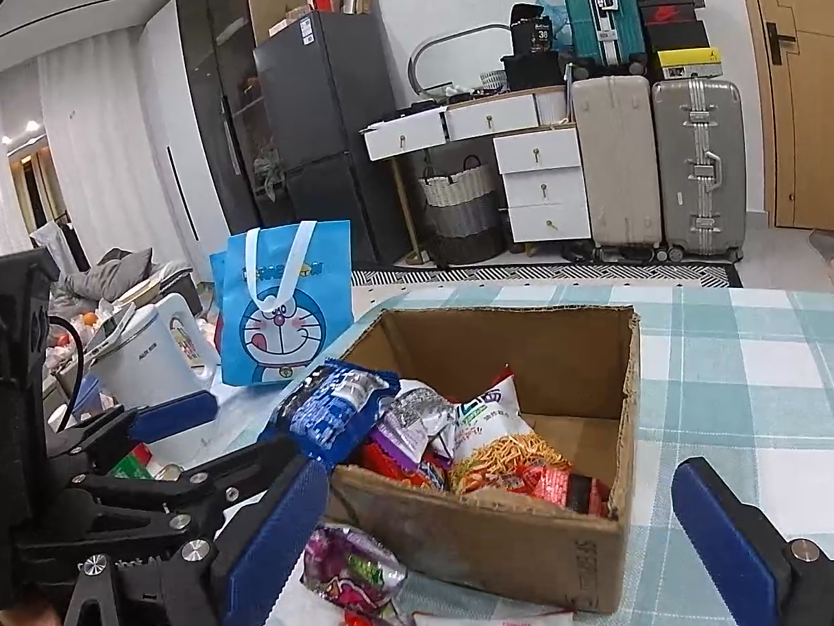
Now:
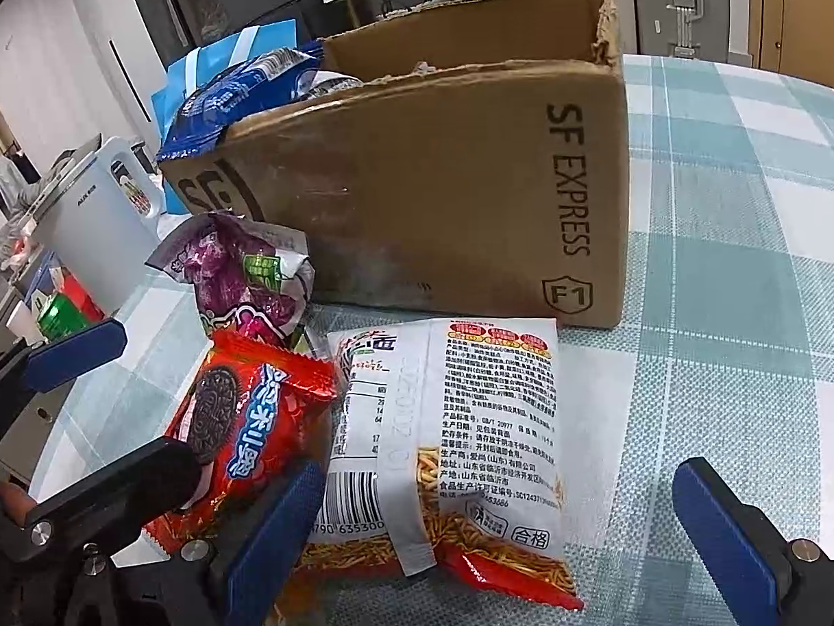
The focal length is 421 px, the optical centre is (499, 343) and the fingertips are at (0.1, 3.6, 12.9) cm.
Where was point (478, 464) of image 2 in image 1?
out of view
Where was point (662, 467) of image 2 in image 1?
out of view
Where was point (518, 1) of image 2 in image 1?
[560, 316]
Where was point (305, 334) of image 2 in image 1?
[391, 604]
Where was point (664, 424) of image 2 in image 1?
out of view
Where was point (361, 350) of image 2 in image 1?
out of view
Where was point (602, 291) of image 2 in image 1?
[605, 600]
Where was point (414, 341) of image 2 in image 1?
out of view
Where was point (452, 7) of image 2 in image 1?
[503, 314]
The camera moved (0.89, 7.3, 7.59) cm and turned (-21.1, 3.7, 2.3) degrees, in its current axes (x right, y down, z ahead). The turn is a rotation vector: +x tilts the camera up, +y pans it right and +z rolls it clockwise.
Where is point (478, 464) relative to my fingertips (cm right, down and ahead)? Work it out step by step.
Same point in image 1: out of view, so can't triangulate
Estimated depth ≈ 9.4 cm
Right of the camera = (x − centre x) × depth / focal length = (478 − 499) × 9.4 / 421 = -0.5 cm
Down from the camera = (y − centre y) × depth / focal length = (464 − 343) × 9.4 / 421 = 2.7 cm
From the fingertips = (right, down, depth) − fingertips = (-0.5, 2.7, 9.4) − (0.1, 3.6, 12.9) = (-0.6, -0.9, -3.5) cm
Between the fingers? maybe
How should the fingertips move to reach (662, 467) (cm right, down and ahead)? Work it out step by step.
Same point in image 1: out of view, so can't triangulate
Estimated depth ≈ 12.5 cm
Right of the camera ≈ 5.3 cm
Down from the camera ≈ 4.0 cm
From the fingertips = (right, down, depth) − fingertips = (5.3, 4.0, 12.5) − (0.1, 3.6, 12.9) = (5.2, 0.4, -0.4) cm
Between the fingers? no
